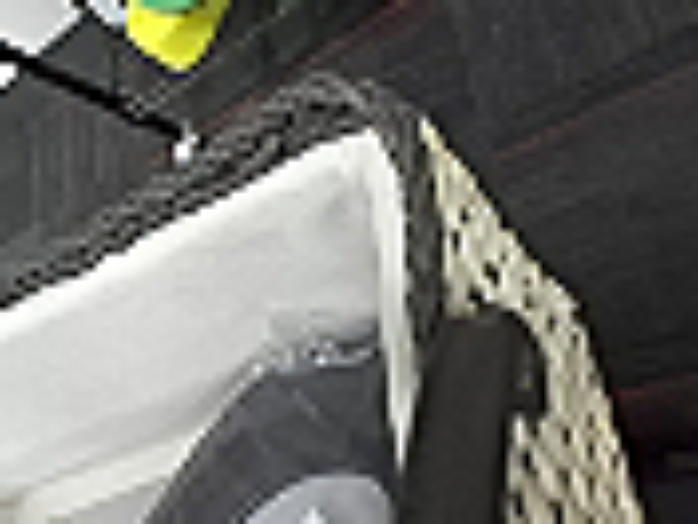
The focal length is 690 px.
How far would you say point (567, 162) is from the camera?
2.830 feet

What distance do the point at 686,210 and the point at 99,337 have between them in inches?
27.29

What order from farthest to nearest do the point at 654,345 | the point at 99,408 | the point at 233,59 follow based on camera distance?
1. the point at 233,59
2. the point at 654,345
3. the point at 99,408

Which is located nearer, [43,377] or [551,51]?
[43,377]

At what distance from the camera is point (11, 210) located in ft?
5.218

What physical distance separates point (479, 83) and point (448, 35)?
96 mm

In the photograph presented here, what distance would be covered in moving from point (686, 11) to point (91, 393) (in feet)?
2.591

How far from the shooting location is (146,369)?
28.8 centimetres

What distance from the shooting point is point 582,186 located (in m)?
0.844

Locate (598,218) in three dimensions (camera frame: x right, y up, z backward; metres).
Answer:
(0.286, 0.049, -0.826)

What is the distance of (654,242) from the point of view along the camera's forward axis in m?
0.787

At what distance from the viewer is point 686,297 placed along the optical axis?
0.756 m

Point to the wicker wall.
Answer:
(543, 456)

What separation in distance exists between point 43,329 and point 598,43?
79.5 cm

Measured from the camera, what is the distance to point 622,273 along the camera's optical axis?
31.41 inches

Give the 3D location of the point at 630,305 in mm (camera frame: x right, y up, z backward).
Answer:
(309, -50, -786)

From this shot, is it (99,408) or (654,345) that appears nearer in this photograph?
(99,408)

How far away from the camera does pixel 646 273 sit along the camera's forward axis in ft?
2.570
